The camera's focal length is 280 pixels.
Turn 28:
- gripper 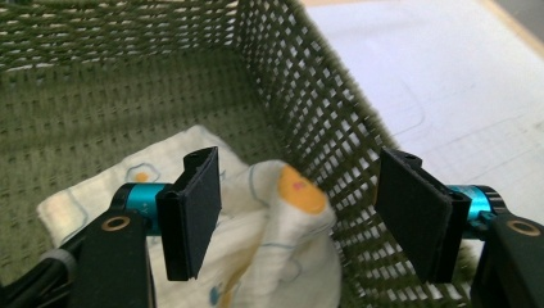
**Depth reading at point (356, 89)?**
About 0.167 m

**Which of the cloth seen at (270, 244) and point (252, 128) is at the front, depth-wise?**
The cloth seen at (270, 244)

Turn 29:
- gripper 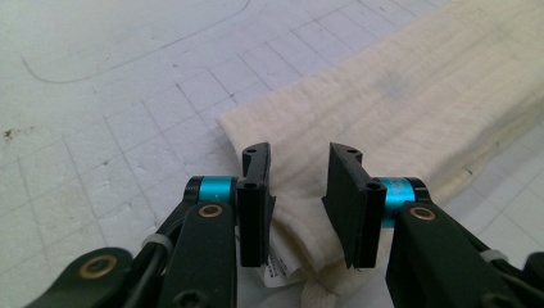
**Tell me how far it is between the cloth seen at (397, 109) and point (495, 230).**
About 0.067 m

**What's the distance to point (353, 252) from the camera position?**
About 0.073 m

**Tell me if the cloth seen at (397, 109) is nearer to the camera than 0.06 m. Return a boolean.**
False

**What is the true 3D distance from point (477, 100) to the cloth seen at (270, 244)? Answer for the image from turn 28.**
About 0.375 m

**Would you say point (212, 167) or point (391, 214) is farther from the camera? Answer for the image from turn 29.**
Point (212, 167)

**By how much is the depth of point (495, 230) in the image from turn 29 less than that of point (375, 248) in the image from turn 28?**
0.073 m

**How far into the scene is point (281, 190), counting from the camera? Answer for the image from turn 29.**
About 0.102 m

